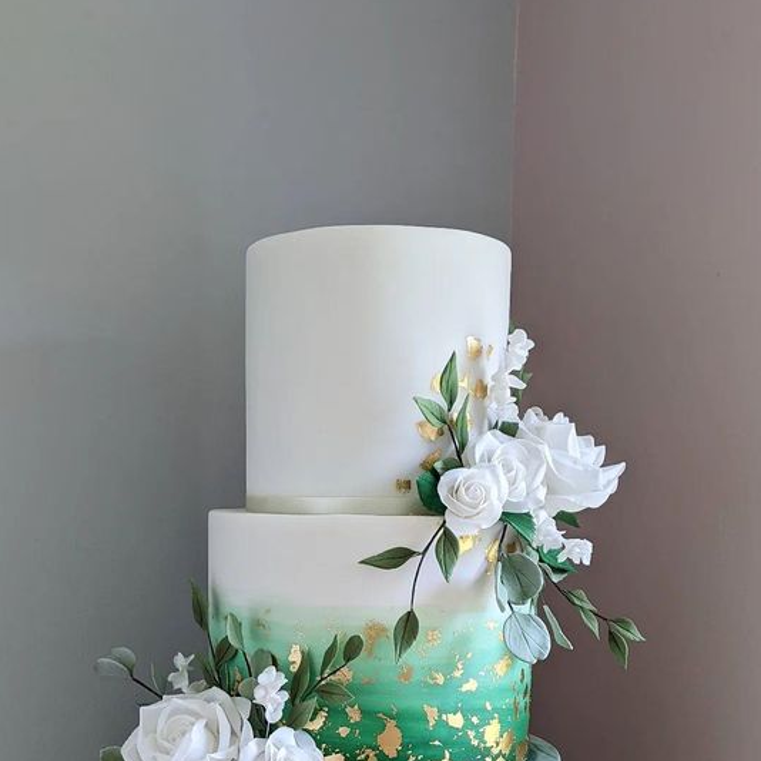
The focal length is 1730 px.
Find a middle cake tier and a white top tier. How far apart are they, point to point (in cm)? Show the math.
Middle cake tier: pixel (389, 696), depth: about 106.7 cm
White top tier: pixel (356, 356), depth: about 106.6 cm
Offset in the image plane: about 21.0 cm
Depth offset = 106.7 - 106.6 = 0.1 cm
Distance = sqrt(offset in the image plane^2 + depth offset^2) = sqrt(21.0^2 + 0.1^2) = 21.0 cm
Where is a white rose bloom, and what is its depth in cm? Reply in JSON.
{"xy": [184, 746], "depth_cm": 102.5}
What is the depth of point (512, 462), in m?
1.038
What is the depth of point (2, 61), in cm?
116.9
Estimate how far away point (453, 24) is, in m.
1.380
